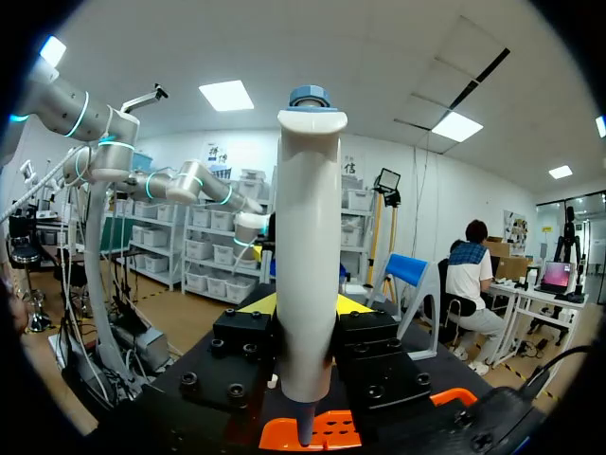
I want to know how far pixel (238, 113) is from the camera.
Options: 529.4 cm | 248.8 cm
248.8 cm
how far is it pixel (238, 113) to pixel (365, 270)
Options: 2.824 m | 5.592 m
2.824 m
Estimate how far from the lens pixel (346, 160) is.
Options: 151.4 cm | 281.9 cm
281.9 cm
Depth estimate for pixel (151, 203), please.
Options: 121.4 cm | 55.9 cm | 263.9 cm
263.9 cm
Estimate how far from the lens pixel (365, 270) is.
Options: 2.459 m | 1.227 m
2.459 m
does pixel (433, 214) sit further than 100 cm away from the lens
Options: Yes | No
Yes
